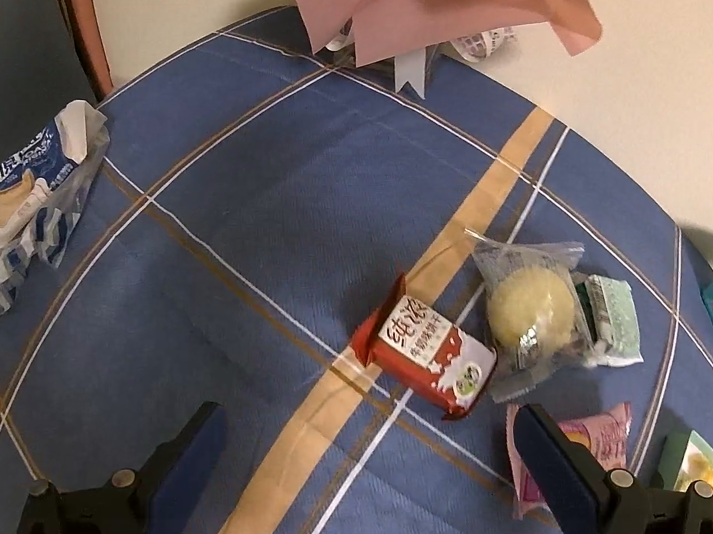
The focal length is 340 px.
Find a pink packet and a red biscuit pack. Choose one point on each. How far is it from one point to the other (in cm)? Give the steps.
Pink packet: at (602, 435), depth ≈ 16.0 cm
Red biscuit pack: at (444, 364), depth ≈ 17.4 cm
Difference across the image ≈ 11.0 cm
Depth difference = 17.4 - 16.0 = 1.4 cm
Distance = √(difference across the image² + depth difference²) = √(11.0² + 1.4²) = 11.1 cm
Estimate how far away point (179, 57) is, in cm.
28.6
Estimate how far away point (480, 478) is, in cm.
17.7
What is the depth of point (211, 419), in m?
0.095
